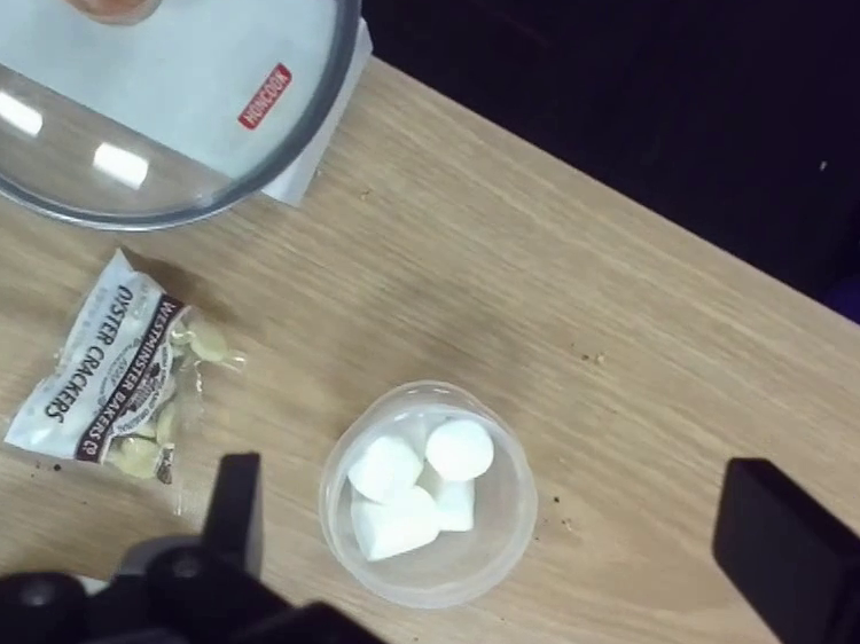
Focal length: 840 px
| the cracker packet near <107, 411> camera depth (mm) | 371 |
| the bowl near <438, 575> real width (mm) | 94 |
